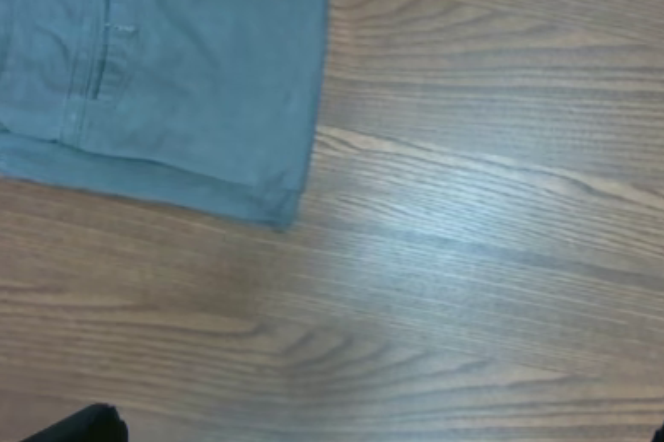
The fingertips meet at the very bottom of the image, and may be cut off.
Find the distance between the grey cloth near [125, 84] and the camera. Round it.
40 centimetres.

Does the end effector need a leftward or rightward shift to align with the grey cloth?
Left.

